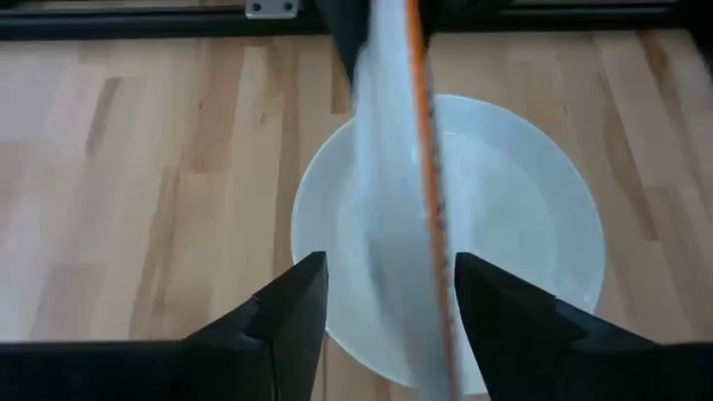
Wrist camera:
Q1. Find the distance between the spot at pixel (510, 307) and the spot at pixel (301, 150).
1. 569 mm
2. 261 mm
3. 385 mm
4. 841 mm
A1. 2

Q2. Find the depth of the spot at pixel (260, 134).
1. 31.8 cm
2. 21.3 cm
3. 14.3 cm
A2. 1

